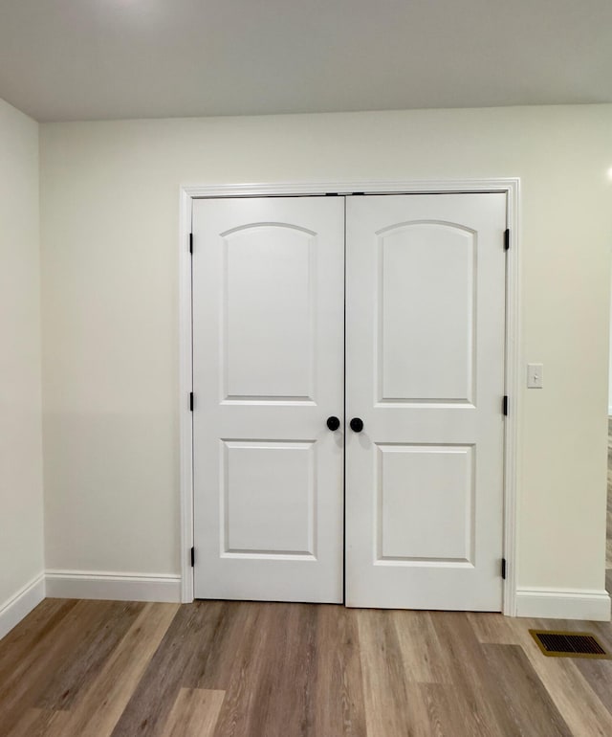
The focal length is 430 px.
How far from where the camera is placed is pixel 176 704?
1.62 metres

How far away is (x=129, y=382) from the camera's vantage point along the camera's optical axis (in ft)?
7.41

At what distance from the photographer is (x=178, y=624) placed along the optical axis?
82.0 inches

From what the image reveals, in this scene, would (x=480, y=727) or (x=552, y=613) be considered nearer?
(x=480, y=727)

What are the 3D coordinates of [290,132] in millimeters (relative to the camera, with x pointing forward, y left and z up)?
(2158, 80, 1195)

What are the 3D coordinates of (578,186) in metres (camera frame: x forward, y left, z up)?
(2.08, -1.33, 0.89)

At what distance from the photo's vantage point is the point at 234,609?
2201 mm

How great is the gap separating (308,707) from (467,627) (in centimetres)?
90

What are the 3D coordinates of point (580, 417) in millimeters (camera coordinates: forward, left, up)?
(2117, -1367, -245)

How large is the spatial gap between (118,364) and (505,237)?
2084mm

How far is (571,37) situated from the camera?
63.2 inches

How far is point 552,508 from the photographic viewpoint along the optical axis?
2141 millimetres

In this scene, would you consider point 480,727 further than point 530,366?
No

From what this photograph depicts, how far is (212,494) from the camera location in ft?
7.39

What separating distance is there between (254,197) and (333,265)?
1.75 ft

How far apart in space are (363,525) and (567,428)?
113cm

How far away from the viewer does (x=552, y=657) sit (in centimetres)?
187

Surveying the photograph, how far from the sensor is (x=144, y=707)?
1.61m

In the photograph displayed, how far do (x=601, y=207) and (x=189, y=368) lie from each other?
86.6 inches

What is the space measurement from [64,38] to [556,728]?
312 centimetres

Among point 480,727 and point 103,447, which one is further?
point 103,447
